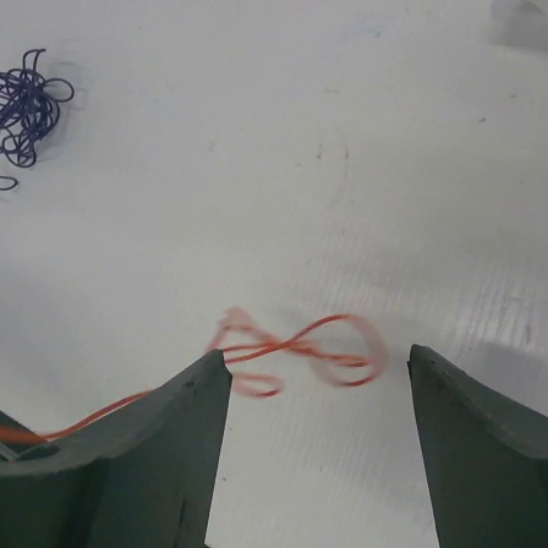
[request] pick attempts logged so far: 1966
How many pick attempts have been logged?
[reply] 1966 pick attempts
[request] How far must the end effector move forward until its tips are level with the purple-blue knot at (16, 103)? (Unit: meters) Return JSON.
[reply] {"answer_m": 0.26}
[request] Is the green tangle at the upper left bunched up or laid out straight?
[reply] The tangle at the upper left is dark blue, not green, and it's bunched up.
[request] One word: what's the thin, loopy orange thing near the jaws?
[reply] string
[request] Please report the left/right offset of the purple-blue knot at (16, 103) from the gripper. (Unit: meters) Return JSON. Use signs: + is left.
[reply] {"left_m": 0.23}
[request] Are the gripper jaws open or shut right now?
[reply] open
